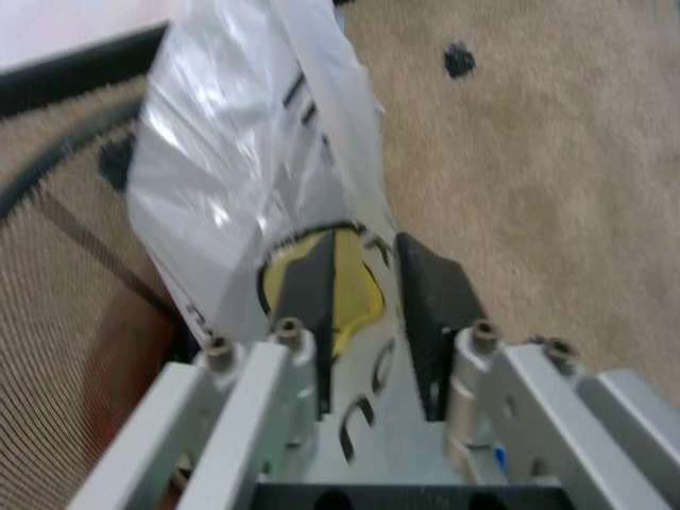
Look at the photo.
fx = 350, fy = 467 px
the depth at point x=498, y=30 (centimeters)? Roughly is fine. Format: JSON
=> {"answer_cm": 61}
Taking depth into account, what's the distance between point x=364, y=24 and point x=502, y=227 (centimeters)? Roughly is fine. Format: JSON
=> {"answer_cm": 33}
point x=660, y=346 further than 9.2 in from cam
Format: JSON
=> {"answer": true}
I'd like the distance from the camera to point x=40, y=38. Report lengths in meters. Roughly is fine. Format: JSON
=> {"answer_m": 0.38}
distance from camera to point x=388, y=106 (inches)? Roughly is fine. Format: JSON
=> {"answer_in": 21}
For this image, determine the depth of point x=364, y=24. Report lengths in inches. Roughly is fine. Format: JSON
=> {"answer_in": 22}
